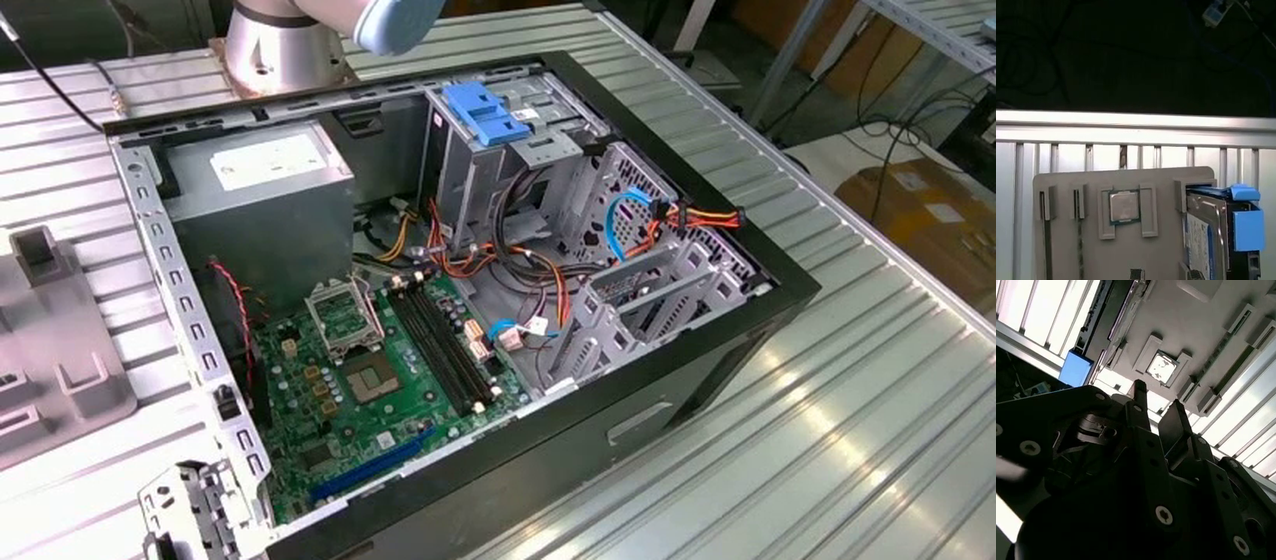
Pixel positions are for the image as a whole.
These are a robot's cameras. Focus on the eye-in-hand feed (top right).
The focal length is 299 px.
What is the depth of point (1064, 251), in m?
0.33
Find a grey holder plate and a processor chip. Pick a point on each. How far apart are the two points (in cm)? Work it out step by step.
Grey holder plate: pixel (1064, 246), depth: about 33.4 cm
Processor chip: pixel (1125, 205), depth: about 33.2 cm
Difference across the image: about 8.2 cm
Depth difference = 33.4 - 33.2 = 0.2 cm
Distance = sqrt(difference across the image^2 + depth difference^2) = sqrt(8.2^2 + 0.2^2) = 8.2 cm
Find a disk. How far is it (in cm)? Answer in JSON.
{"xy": [1207, 242], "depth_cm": 23.8}
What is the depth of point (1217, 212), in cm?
21.3
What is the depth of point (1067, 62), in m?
1.19
